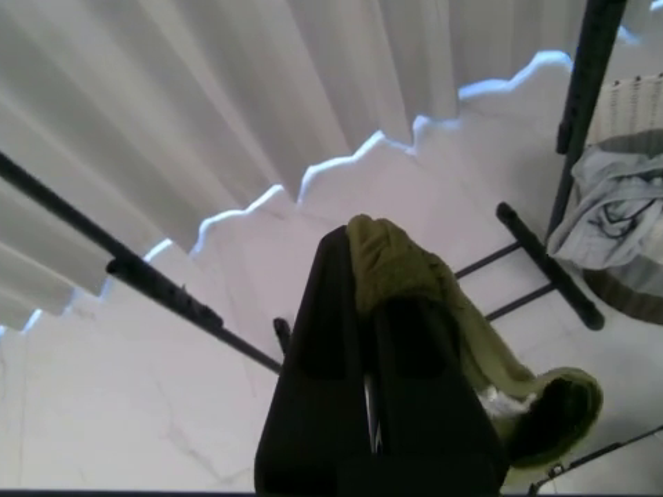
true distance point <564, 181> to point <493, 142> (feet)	2
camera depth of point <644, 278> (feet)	3
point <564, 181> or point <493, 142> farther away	point <493, 142>
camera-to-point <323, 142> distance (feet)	5
